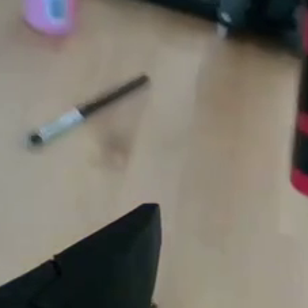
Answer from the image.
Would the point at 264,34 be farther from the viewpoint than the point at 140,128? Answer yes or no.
yes
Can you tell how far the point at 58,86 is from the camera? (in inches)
It's 17 inches away.
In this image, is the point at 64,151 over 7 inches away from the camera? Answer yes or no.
yes
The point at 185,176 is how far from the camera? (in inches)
Roughly 16 inches.
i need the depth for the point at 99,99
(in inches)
Depth: 17 inches.
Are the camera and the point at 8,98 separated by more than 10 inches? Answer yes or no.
yes
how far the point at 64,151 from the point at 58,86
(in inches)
The distance is about 3 inches.
